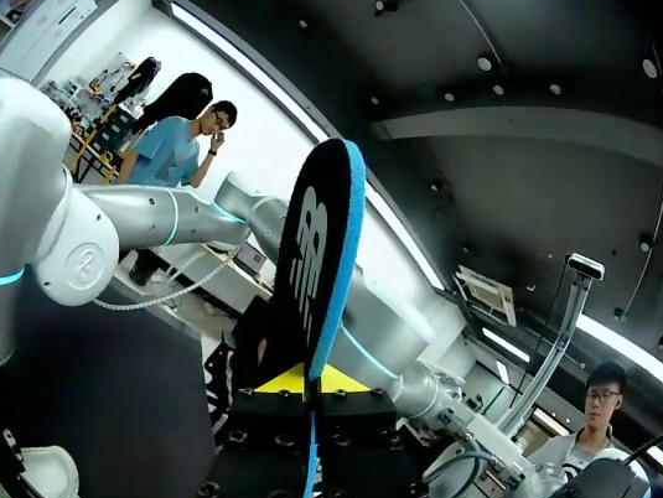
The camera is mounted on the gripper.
Operator: Estimate how far pixel (517, 367) lies from pixel (188, 382) in the physical scene.
a: 6.73 metres
b: 3.82 metres
c: 2.17 metres
d: 11.88 metres
Robot: a: 6.73 metres
Operator: How much farther off is pixel (188, 382) than pixel (470, 437)?
a: 0.12 metres
b: 0.22 metres
c: 0.07 metres
d: 0.04 metres
Robot: b: 0.22 metres
Operator: What distance separates pixel (462, 358) from pixel (260, 62)?
a: 10.22 metres
b: 4.72 metres
c: 6.95 metres
d: 3.21 metres
Robot: c: 6.95 metres
